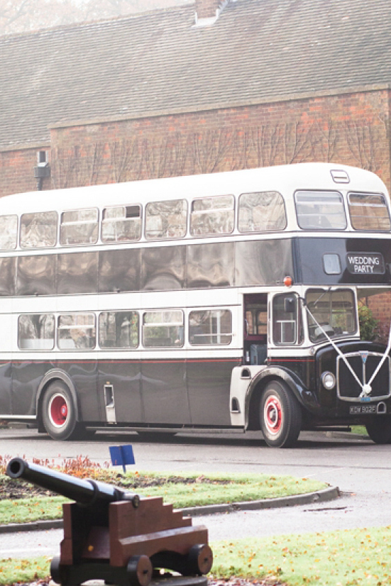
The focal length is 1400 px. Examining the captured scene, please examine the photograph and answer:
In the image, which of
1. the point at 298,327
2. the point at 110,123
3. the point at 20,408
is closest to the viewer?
the point at 298,327

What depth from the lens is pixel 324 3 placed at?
3155cm

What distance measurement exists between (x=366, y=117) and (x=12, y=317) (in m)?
7.57

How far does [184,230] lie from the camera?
22.7 metres

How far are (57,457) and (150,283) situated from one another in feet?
15.5

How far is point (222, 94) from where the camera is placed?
29.8m

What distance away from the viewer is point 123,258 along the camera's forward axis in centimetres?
2361

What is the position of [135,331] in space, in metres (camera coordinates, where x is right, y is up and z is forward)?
(-0.99, -0.64, 23.44)

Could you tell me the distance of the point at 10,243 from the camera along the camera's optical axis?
1004 inches

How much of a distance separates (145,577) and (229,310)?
13417 millimetres

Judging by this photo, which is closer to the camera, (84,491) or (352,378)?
(84,491)

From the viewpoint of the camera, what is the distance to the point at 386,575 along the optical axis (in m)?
9.22

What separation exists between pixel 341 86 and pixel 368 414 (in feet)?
28.3

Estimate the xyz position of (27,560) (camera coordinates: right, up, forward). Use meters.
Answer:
(-1.23, -1.96, 10.35)

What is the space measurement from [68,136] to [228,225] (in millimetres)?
10420

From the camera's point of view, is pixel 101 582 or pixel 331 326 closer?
pixel 101 582

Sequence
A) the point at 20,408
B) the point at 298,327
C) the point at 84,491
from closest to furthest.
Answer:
the point at 84,491
the point at 298,327
the point at 20,408

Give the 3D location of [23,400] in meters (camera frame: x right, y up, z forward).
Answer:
(-3.07, -1.91, 25.12)

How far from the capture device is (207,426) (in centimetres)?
2255

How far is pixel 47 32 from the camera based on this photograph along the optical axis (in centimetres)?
3861

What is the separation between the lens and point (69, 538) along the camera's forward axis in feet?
28.9

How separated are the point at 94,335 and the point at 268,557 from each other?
1412cm
